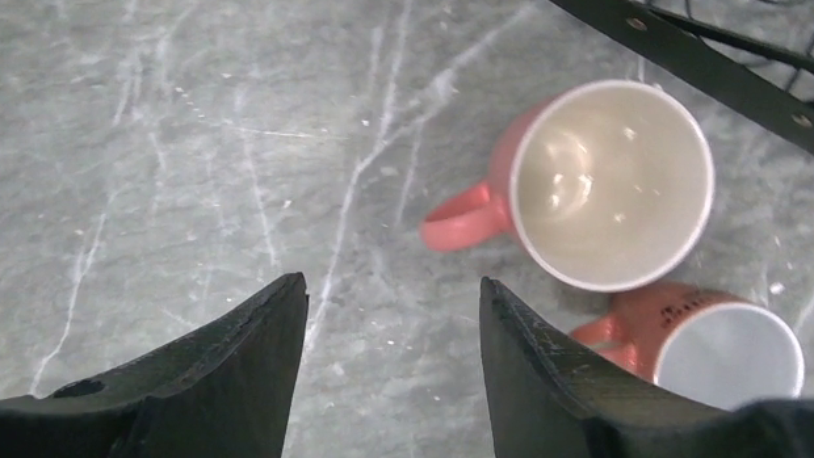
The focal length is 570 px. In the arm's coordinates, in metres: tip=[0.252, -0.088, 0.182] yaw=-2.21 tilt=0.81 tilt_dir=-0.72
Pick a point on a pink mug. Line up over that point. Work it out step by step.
Pink mug: pixel (595, 189)
Spot straight below the gripper: (380, 229)
Error right in the picture ≈ 0.119 m
Error up in the picture ≈ 0.023 m
Picture right, in the arm's axes = (cos(yaw), sin(yaw)) = (cos(-2.21), sin(-2.21)) = (-0.597, -0.803)
Picture up, in the arm's axes = (-sin(yaw), cos(yaw)) = (0.803, -0.597)
Move = error right × picture right + error up × picture up = 0.119 × (-0.597, -0.803) + 0.023 × (0.803, -0.597) = (-0.053, -0.109) m
Goal = tip + move = (0.252, -0.088) + (-0.053, -0.109) = (0.199, -0.197) m
Length of the move = √((-0.053)² + (-0.109)²) = 0.121 m
Lined up already (within 0.02 m)? 0.121 ≥ 0.02, so no
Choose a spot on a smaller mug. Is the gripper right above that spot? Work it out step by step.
Smaller mug: pixel (654, 336)
Spot straight below the gripper: (380, 229)
Error right in the picture ≈ 0.123 m
Error up in the picture ≈ -0.042 m
Picture right, in the arm's axes = (cos(yaw), sin(yaw)) = (cos(-2.21), sin(-2.21)) = (-0.597, -0.803)
Picture up, in the arm's axes = (-sin(yaw), cos(yaw)) = (0.803, -0.597)
Move = error right × picture right + error up × picture up = 0.123 × (-0.597, -0.803) + (-0.042) × (0.803, -0.597) = (-0.107, -0.074) m
Goal = tip + move = (0.252, -0.088) + (-0.107, -0.074) = (0.145, -0.162) m
Length of the move = √((-0.107)² + (-0.074)²) = 0.130 m
Lined up (within 0.02 m)? 0.130 ≥ 0.02, so no
